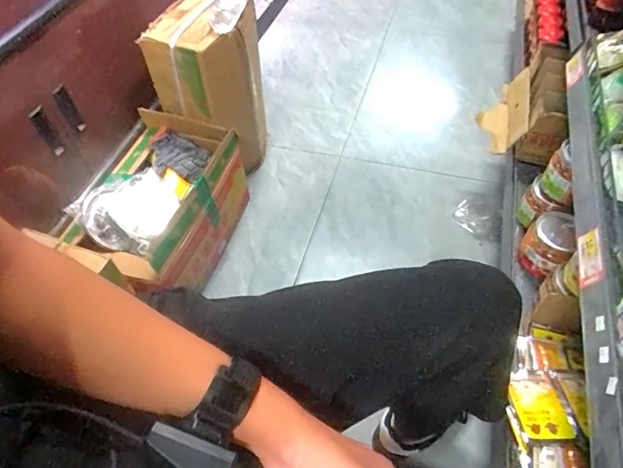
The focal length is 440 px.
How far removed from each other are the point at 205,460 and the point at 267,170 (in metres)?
1.137

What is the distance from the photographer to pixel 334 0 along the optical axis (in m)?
2.057

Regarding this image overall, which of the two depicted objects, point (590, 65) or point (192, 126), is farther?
point (192, 126)

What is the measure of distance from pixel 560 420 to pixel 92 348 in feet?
2.138

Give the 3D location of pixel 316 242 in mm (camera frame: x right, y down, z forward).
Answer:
(15, 24, 1252)

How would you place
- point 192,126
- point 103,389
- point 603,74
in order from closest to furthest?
1. point 103,389
2. point 603,74
3. point 192,126

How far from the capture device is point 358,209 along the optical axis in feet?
4.149

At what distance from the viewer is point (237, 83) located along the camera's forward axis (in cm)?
114.6

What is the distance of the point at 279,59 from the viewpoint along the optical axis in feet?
5.931

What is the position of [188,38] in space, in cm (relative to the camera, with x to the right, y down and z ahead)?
(-28.3, -45.0, 102.0)

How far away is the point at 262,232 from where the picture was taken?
125.8 centimetres

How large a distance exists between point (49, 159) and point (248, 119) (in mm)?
500

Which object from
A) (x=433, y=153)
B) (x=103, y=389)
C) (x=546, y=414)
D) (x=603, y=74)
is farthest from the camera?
(x=433, y=153)

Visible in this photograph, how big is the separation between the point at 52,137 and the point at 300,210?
0.643m

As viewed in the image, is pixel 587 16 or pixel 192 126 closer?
pixel 587 16

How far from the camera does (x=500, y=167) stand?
1274 mm

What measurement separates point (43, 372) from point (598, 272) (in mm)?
656

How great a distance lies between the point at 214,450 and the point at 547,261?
730mm

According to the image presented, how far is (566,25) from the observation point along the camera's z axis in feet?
3.520

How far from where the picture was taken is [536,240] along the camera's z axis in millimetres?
865

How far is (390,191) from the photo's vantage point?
4.273 feet

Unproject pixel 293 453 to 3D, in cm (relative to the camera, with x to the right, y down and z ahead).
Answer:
(-1.4, 16.8, 34.0)

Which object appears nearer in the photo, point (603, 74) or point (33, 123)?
point (603, 74)
